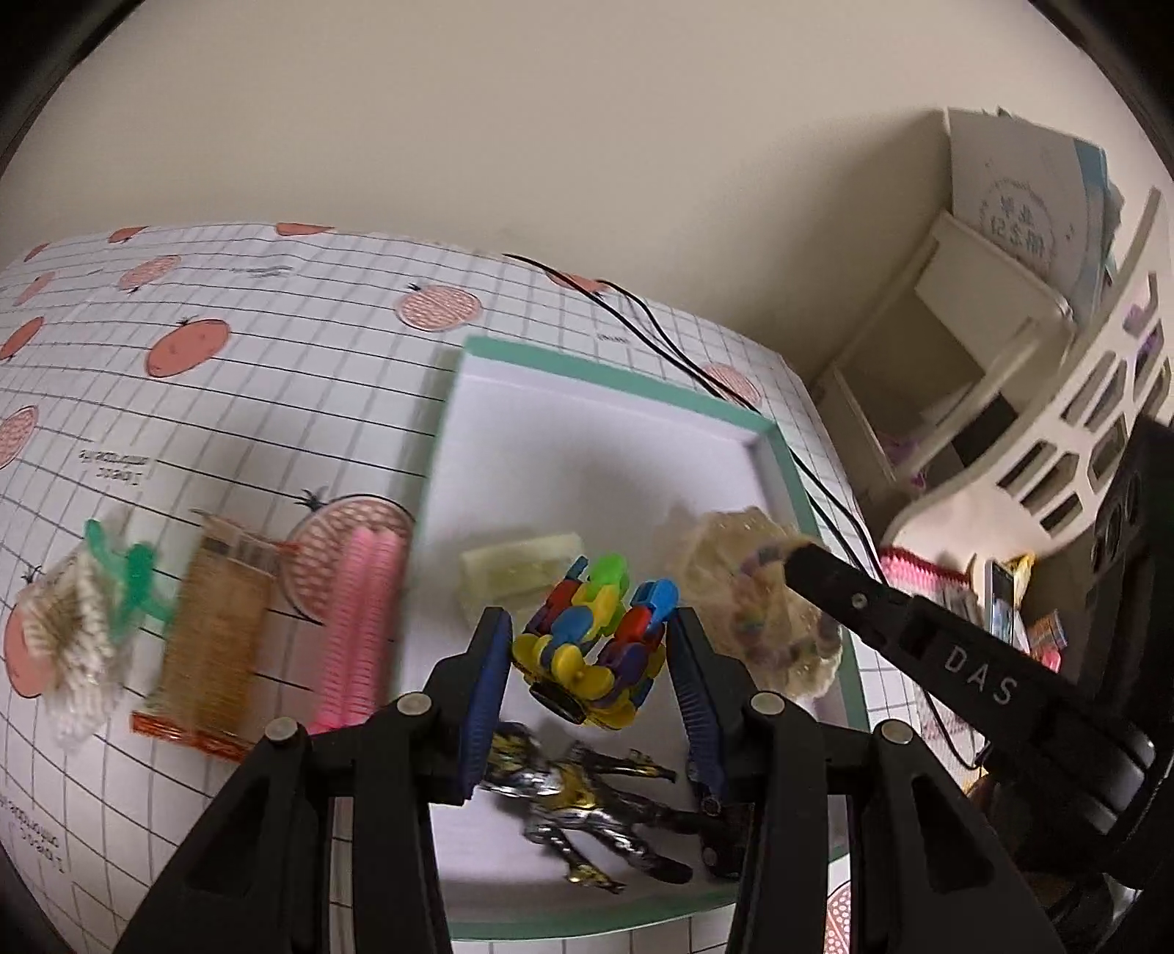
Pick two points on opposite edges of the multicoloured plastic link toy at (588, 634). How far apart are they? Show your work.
Physical size ≈ 3.5 cm
Edges: (541, 608), (658, 672)
Size in the image = √((658 − 541)² + (672 − 608)²) = 133 px
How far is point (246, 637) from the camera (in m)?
0.13
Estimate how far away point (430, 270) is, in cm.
33.8
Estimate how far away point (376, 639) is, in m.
0.15
